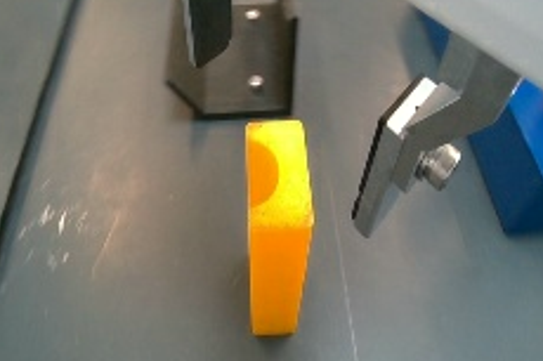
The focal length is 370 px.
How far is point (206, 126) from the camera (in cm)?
32.5
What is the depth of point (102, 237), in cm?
27.6
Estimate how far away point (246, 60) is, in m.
0.353
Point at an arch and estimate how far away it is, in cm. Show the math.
Pixel: (277, 225)
Opposite edges: (248, 229), (311, 227)
Span in pixels = sqrt((311 - 248)^2 + (229 - 227)^2) = 63 px
True span: about 2.8 cm
Distance = focal length * true span / span in pixels = 370 * 2.8 / 63 = 16.4 cm
